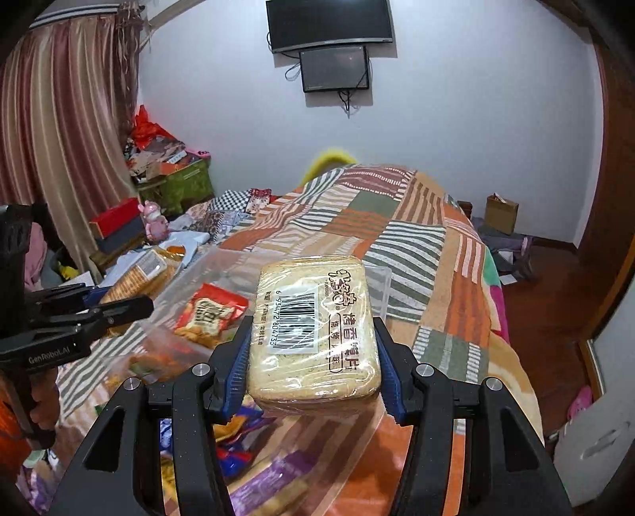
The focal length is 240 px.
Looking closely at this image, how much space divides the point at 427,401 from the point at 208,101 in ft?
6.578

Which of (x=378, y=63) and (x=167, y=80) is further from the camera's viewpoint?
(x=167, y=80)

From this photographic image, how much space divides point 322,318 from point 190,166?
181.8cm

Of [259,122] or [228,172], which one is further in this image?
[228,172]

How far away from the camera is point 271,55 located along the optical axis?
1144mm

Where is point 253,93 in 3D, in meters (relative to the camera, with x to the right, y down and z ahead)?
(-0.382, -1.148, 1.336)

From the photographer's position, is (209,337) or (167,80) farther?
(167,80)

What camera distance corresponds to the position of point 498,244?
111.0 centimetres

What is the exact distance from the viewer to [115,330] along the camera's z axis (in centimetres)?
13.0

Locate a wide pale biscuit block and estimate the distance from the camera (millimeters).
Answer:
[313, 330], 100 millimeters

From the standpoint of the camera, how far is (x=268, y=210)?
711 millimetres

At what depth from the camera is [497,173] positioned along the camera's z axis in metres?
1.181

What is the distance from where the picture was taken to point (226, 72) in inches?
49.46

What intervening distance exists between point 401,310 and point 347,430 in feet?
0.575

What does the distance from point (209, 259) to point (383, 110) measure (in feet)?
4.581

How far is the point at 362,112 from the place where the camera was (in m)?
1.264

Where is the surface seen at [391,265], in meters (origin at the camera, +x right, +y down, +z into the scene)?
(0.129, 0.003, 0.374)

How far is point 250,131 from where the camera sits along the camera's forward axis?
59.52 inches
